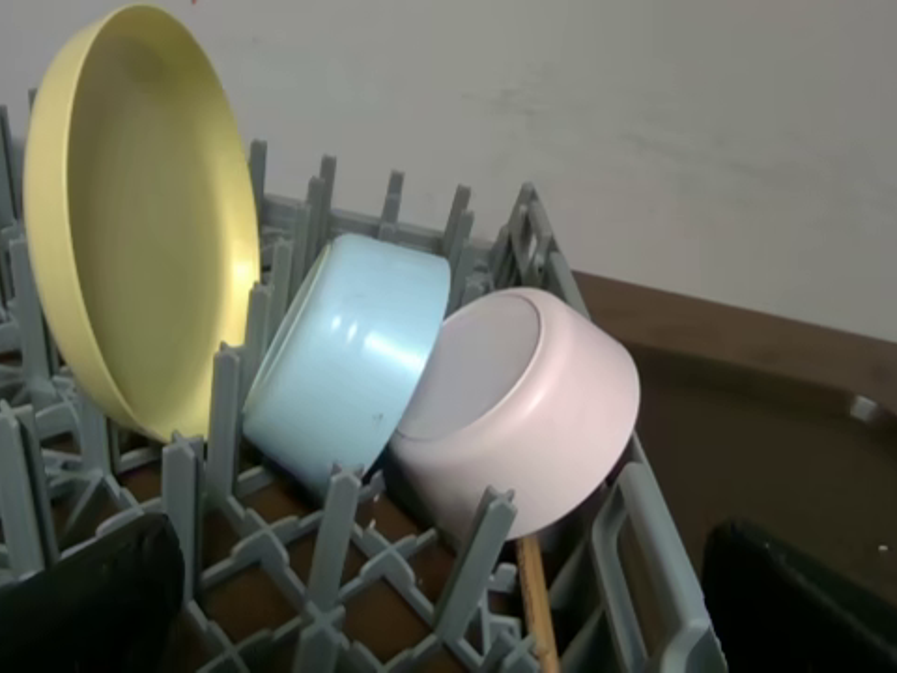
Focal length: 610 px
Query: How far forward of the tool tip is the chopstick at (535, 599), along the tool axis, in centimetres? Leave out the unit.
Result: 11.3
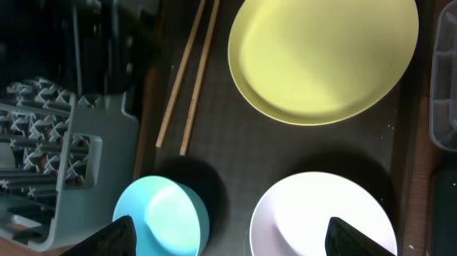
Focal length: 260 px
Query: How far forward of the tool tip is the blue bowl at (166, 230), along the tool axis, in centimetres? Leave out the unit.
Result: 18.4
